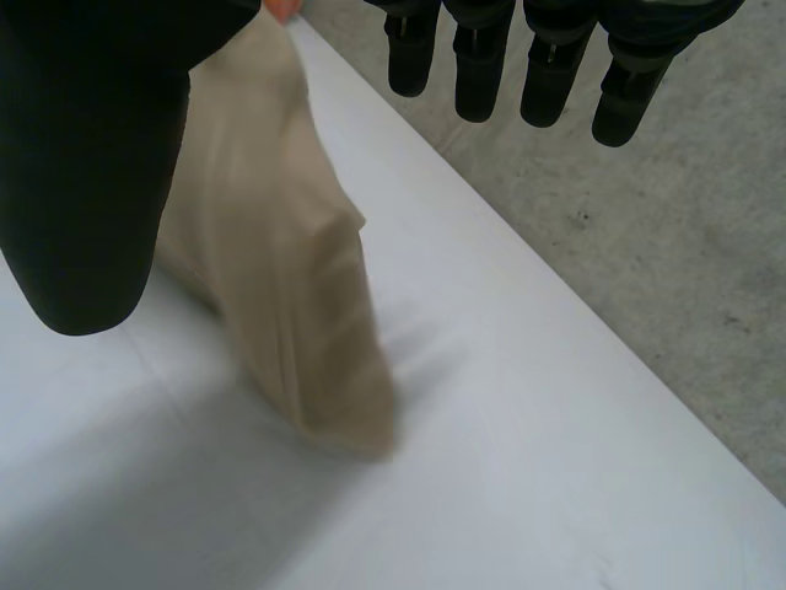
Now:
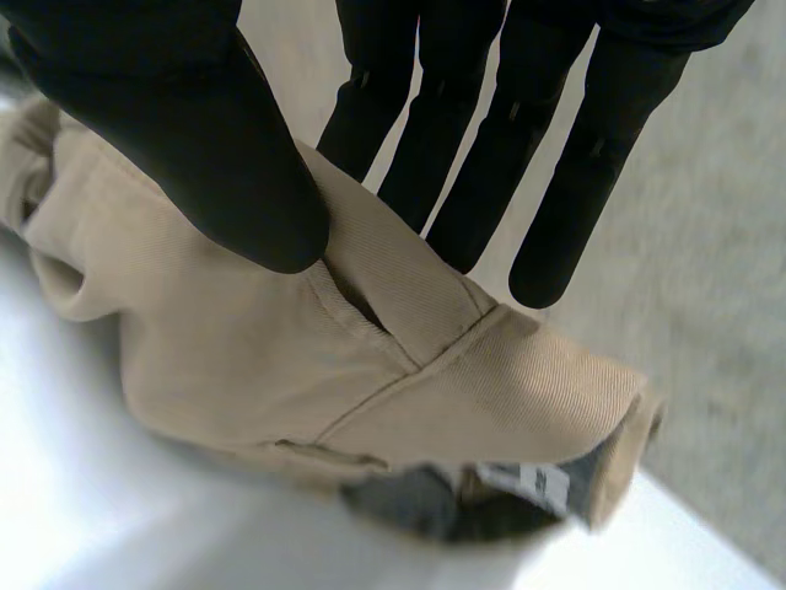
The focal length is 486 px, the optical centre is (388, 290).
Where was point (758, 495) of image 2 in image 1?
[755, 400]
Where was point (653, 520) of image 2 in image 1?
[655, 402]
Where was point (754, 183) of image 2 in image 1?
out of view
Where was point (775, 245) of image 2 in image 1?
out of view
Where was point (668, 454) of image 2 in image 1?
[680, 358]
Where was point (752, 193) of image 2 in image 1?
out of view
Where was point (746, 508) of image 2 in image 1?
[742, 410]
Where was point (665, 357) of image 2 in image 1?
[693, 268]
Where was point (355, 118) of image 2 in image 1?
moved
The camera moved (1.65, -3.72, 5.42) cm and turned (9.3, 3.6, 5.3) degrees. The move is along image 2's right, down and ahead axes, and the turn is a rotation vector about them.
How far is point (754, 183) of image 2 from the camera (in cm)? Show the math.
Match in image 1: out of view, so can't triangulate
Estimated depth ≈ 46.6 cm
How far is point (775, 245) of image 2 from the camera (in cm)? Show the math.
Match in image 1: out of view, so can't triangulate
Estimated depth ≈ 46.9 cm
